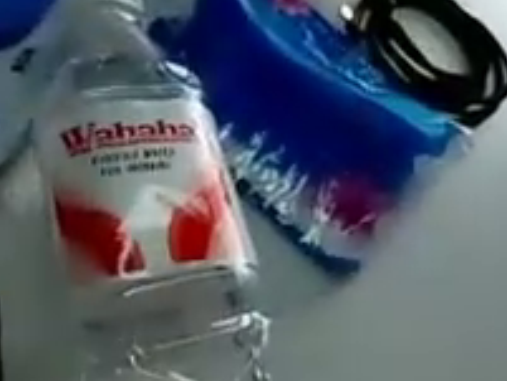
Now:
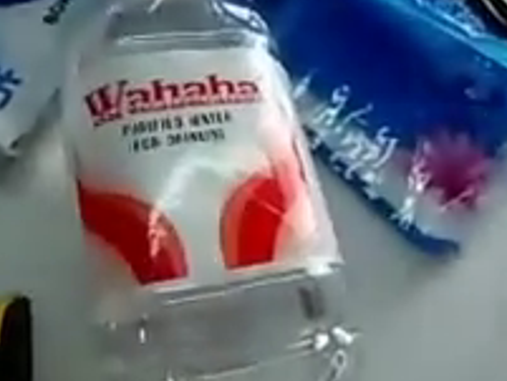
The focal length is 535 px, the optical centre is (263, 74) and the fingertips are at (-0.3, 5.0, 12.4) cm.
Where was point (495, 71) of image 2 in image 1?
[391, 121]
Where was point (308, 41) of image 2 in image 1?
[233, 94]
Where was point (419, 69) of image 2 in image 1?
[325, 119]
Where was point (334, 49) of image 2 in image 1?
[254, 101]
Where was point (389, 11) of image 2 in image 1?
[300, 70]
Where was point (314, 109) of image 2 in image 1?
[235, 150]
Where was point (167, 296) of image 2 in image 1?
[128, 285]
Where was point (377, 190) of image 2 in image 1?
[288, 218]
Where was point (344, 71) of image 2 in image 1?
[261, 119]
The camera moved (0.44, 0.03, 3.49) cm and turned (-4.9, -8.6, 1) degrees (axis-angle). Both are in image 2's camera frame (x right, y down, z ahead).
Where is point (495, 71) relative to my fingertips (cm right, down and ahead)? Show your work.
In image 1: (391, 121)
Lens distortion: too large to triangulate
Depth ≈ 16.1 cm
Right of the camera ≈ 7.5 cm
Down from the camera ≈ -0.1 cm
From the fingertips = (right, down, depth) - fingertips = (7.5, -0.1, 16.1) - (-0.3, 5.0, 12.4) = (7.8, -5.1, 3.7) cm
Between the fingers? no
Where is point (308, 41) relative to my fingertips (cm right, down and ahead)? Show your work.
In image 1: (233, 94)
Lens distortion: small
With the camera's turn undone = (233, 94) rotated by (4.9, 8.6, -1) degrees = (313, 48)
Parallax in y = 48 - 41 = 7 px, too small to triangulate
Depth ≈ 18.3 cm
Right of the camera = (x - centre x) · depth / focal length = (308 - 263) · 18.3 / 535 = 1.5 cm
Down from the camera = (y - centre y) · depth / focal length = (41 - 74) · 18.3 / 535 = -1.1 cm
From the fingertips = (right, down, depth) - fingertips = (1.5, -1.1, 18.3) - (-0.3, 5.0, 12.4) = (1.8, -6.1, 5.9) cm
Between the fingers? no
